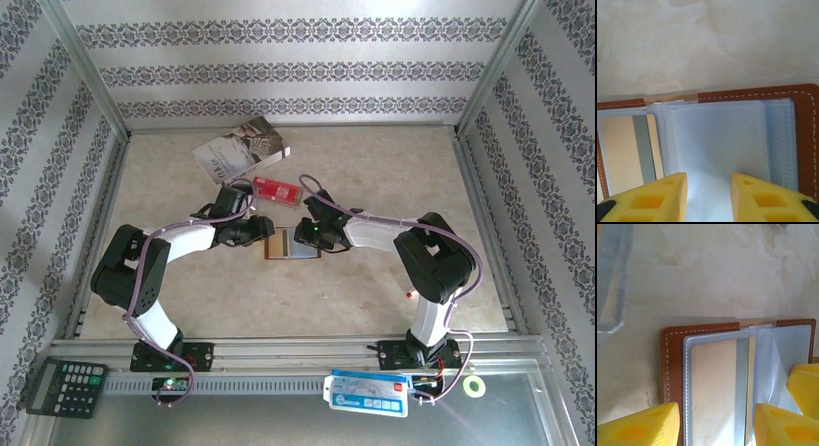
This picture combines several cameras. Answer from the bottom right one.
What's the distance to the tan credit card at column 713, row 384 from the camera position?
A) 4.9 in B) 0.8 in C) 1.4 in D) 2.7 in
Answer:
A) 4.9 in
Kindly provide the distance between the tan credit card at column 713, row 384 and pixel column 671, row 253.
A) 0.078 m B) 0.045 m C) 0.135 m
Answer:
A) 0.078 m
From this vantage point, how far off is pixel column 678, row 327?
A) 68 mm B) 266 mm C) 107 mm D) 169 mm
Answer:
C) 107 mm
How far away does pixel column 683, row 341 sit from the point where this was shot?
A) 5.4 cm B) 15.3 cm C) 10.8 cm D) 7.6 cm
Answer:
C) 10.8 cm
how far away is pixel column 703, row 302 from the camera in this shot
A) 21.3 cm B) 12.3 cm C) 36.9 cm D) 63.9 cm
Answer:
B) 12.3 cm
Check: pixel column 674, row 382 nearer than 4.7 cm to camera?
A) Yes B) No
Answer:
B) No
